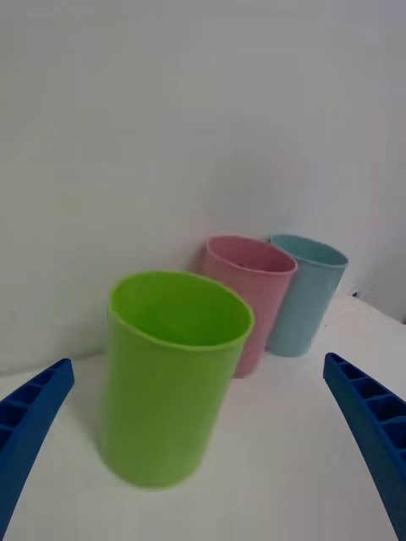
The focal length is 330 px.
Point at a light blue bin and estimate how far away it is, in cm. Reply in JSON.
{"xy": [305, 292], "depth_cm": 63.9}
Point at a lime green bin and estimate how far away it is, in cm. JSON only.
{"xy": [174, 380], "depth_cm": 32.5}
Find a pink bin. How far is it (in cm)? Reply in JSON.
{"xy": [254, 296], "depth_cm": 53.9}
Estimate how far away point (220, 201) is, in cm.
60.1
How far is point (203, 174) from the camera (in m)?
0.557
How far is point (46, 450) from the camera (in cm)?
42.0
